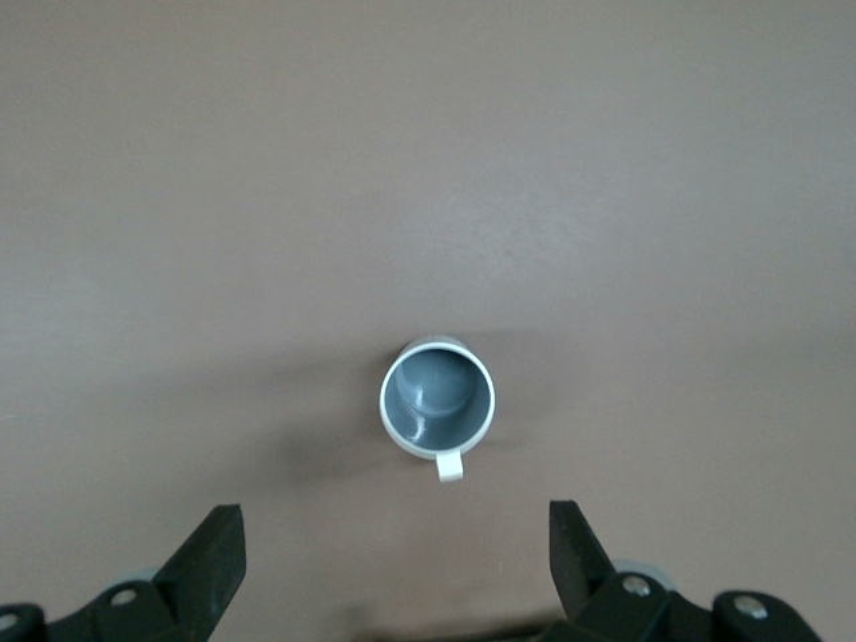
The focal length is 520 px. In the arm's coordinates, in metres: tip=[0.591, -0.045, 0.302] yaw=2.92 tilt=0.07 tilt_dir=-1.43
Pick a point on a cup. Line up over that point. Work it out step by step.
Cup: pixel (438, 395)
Going straight down, the gripper lands at: (424, 373)
Offset right in the picture ≈ 0.011 m
Offset up in the picture ≈ -0.019 m
Picture right, in the arm's axes = (cos(yaw), sin(yaw)) = (cos(2.92), sin(2.92)) = (-0.976, 0.220)
Picture up, in the arm's axes = (-sin(yaw), cos(yaw)) = (-0.220, -0.976)
Move = offset right × picture right + offset up × picture up = 0.011 × (-0.976, 0.220) + (-0.019) × (-0.220, -0.976) = (-0.007, 0.021) m
New position = tip + move = (0.591, -0.045) + (-0.007, 0.021) = (0.584, -0.024) m
Distance to move = √((-0.007)² + 0.021²) = 0.022 m
Already lined up (within 0.02 m)? 0.022 ≥ 0.02, so no
